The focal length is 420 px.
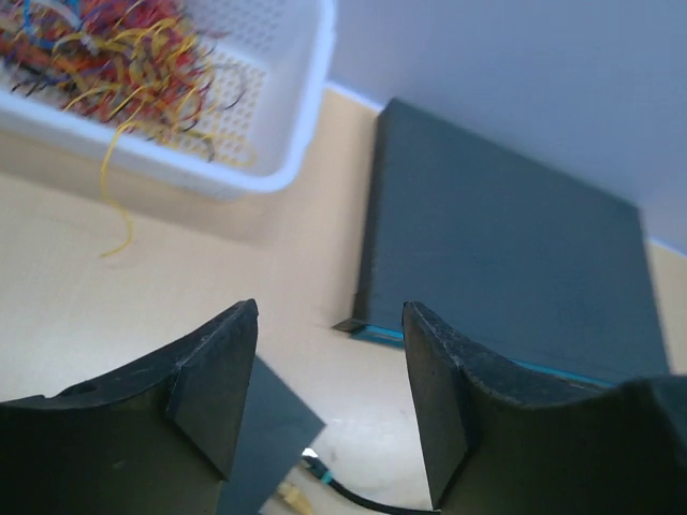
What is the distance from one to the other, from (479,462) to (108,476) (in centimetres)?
5.7

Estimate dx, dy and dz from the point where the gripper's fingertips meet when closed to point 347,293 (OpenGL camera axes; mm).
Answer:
(7, -15, -287)

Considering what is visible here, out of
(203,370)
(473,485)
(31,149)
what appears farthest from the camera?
(31,149)

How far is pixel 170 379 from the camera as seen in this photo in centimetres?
8.0

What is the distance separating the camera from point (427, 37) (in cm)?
44.4

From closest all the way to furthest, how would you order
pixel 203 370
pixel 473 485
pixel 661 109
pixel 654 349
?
pixel 473 485 < pixel 203 370 < pixel 661 109 < pixel 654 349

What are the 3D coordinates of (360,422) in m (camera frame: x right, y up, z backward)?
(0.013, -0.150, -0.396)

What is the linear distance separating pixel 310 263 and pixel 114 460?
0.37m

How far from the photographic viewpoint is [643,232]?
24.34 inches

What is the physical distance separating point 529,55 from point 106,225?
0.45 m

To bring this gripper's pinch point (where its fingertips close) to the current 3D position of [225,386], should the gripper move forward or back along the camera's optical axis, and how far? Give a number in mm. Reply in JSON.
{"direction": "back", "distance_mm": 38}

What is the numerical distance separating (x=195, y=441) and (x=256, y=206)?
35.8 cm

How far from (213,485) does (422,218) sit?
386mm

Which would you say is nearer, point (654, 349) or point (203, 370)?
point (203, 370)

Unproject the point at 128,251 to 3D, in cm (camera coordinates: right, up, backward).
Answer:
(-19.1, 1.0, -36.5)

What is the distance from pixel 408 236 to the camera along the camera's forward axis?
439 mm

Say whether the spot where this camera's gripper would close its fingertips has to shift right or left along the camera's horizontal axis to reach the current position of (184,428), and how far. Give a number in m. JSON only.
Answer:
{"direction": "left", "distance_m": 0.026}

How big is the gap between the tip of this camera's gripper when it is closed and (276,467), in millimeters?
239

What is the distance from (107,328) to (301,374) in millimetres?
168

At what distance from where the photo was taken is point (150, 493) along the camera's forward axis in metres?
0.07

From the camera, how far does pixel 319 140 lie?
1.603 ft

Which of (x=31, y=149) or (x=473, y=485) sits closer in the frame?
(x=473, y=485)

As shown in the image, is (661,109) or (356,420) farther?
(661,109)

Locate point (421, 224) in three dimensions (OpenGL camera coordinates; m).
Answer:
(0.080, 0.042, -0.451)

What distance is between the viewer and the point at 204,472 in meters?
0.10

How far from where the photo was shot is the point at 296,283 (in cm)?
41.8

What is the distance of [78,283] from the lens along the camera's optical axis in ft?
1.12
